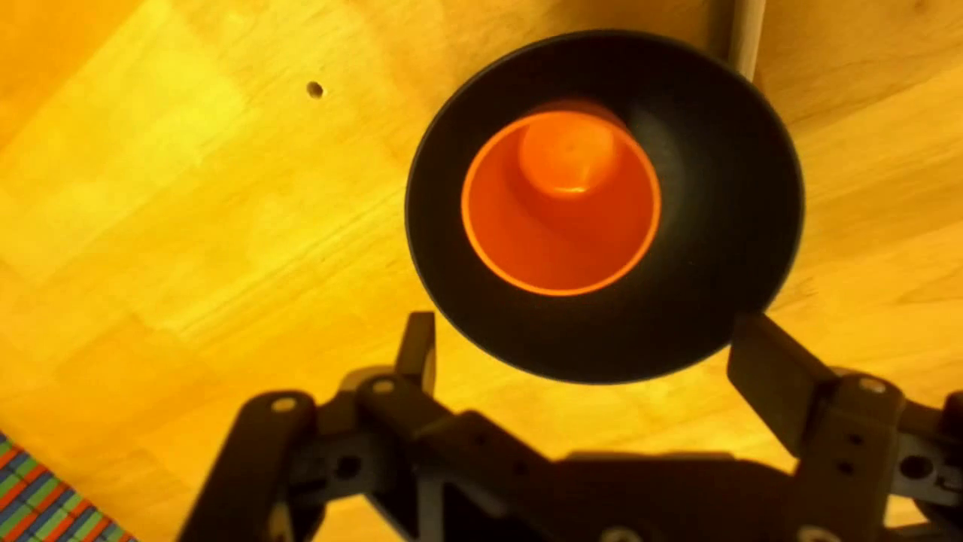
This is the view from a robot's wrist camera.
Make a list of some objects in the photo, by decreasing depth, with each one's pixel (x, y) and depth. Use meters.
1. striped woven mat: [35, 506], 0.575 m
2. black plate: [727, 166], 0.260 m

